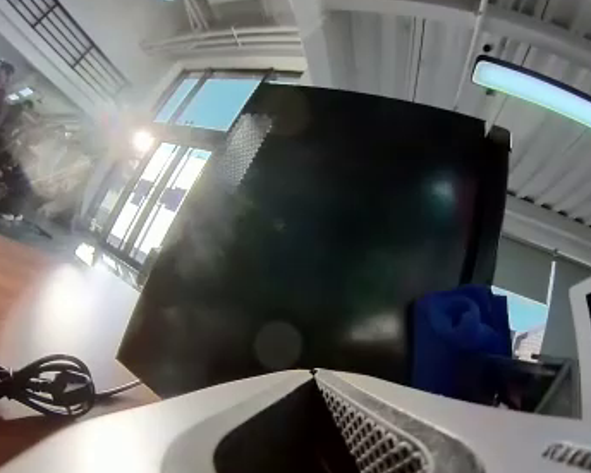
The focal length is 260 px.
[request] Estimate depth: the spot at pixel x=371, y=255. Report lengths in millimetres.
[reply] 258 millimetres
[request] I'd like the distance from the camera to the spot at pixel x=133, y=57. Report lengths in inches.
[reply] 200 inches
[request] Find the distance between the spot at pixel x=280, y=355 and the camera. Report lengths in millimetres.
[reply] 250 millimetres
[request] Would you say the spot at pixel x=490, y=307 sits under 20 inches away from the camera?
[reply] Yes
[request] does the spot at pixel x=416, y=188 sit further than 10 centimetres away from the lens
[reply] Yes
